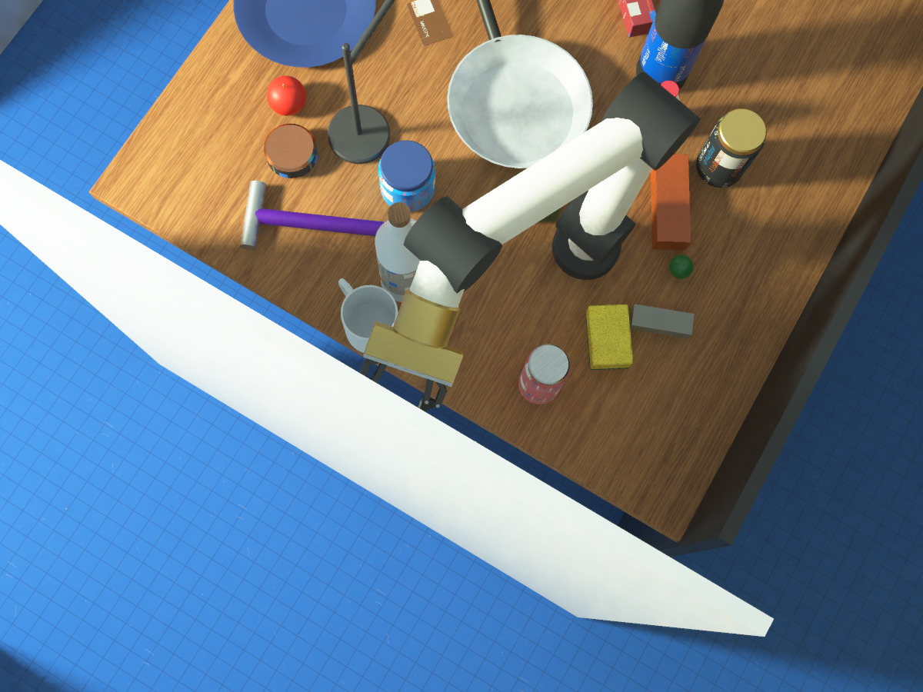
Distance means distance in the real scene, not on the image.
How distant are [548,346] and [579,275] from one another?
0.690ft

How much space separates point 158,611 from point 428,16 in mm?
1415

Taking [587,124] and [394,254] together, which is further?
[587,124]

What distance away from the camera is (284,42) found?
70.29 inches

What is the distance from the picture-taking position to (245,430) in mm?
2441

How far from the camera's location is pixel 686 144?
1.769m

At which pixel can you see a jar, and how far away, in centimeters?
(731, 148), 161.6 centimeters

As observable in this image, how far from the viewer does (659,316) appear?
167.0cm

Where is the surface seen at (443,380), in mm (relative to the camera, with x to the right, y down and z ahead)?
(-23, 44, 1333)

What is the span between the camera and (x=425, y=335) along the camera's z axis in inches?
50.83

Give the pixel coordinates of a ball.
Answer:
(681, 267)

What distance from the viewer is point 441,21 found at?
1.809 m

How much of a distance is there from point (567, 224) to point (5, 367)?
1521 mm

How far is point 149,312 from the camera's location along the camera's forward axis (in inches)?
59.55

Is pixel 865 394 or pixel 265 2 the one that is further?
pixel 865 394

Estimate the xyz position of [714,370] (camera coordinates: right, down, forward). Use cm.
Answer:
(40.4, 4.0, 167.7)

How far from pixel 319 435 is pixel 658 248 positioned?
0.651 m

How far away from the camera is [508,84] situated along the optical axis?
1781 millimetres

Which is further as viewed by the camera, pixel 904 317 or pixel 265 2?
pixel 904 317
